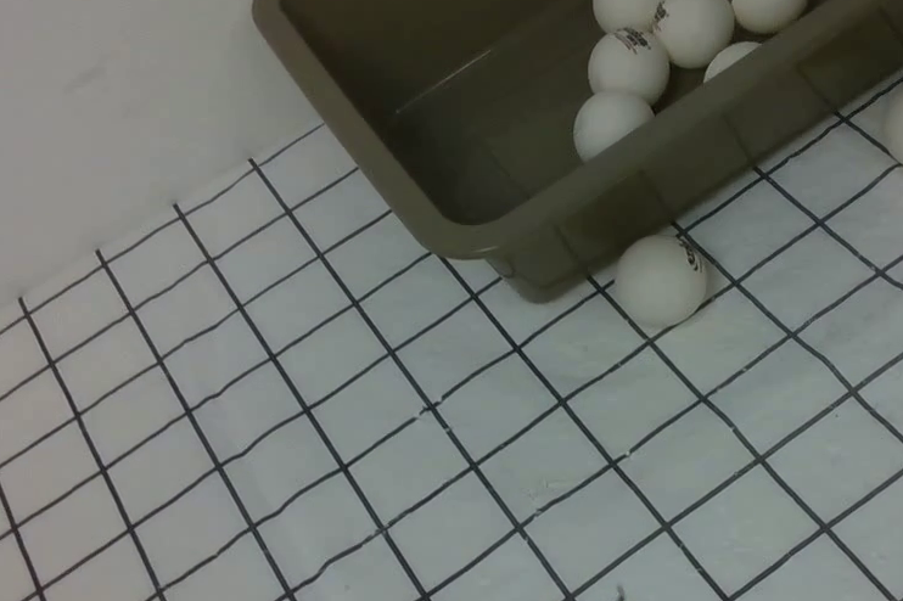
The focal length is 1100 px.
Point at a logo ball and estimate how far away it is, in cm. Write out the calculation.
Position in the image: (660, 280)
Opposite edges: (624, 308), (701, 250)
Apparent span = sqrt((701 - 624)^2 + (308 - 250)^2) = 96 px
Actual span ≈ 4.1 cm
Depth = focal length * actual span / apparent span = 1100 * 4.1 / 96 = 47.0 cm
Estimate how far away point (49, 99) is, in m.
0.523
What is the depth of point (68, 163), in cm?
55.1
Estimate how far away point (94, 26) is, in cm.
50.9
